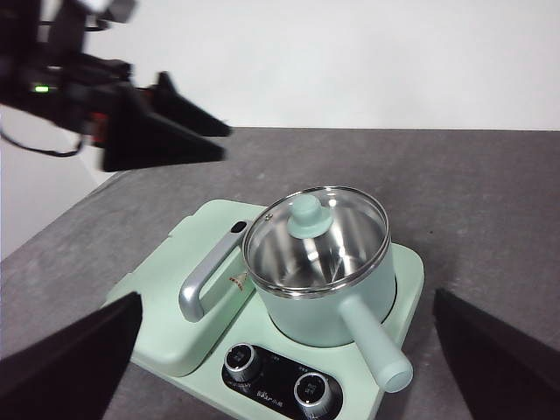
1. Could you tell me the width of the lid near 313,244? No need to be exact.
Something like 15 centimeters.
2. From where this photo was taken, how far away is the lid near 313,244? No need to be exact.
Approximately 41 centimeters.
